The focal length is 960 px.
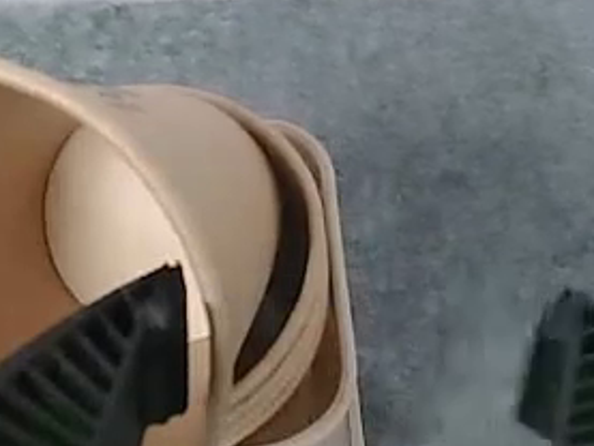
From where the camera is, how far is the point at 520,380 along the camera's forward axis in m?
0.348

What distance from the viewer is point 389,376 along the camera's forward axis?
0.355m

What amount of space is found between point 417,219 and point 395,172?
23 mm

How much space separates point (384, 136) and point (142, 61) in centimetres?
11.6

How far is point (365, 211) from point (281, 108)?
0.201 ft

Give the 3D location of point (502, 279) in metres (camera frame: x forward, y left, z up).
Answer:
(0.365, -0.076, -0.021)

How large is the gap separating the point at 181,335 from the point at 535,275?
0.262 meters

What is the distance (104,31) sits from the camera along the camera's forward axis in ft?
1.444

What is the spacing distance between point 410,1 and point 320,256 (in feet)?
0.854

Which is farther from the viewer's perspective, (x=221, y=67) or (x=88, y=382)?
(x=221, y=67)

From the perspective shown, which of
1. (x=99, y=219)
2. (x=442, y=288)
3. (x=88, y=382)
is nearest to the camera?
(x=88, y=382)

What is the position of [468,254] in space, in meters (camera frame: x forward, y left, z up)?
(0.371, -0.065, -0.011)

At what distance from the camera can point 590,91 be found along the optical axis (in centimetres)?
39.5

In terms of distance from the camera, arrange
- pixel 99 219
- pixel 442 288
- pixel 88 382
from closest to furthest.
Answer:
pixel 88 382 < pixel 99 219 < pixel 442 288

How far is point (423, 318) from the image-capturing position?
0.362 metres

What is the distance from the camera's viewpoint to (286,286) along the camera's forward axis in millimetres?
196

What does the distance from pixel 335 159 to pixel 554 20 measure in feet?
0.376

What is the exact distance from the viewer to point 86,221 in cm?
20.9

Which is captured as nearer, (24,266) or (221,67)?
(24,266)

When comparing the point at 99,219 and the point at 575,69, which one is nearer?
the point at 99,219

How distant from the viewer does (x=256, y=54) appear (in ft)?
1.392

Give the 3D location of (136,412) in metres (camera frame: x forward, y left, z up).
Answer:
(0.113, 0.018, -0.022)

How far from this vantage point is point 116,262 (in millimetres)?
208
